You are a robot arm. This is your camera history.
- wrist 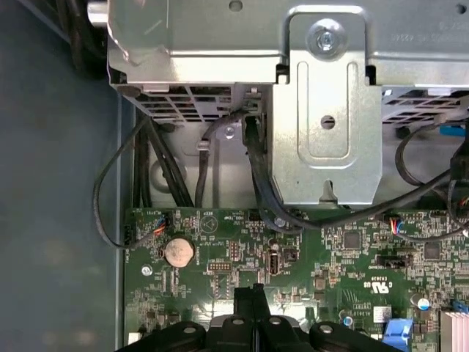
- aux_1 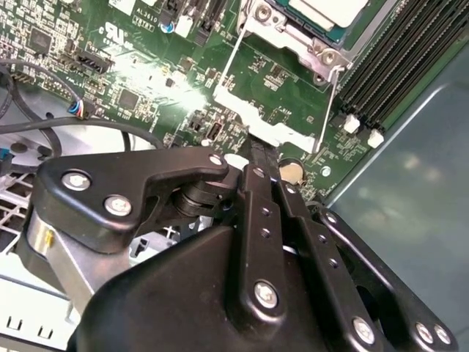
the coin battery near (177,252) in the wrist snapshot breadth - 0.8 in
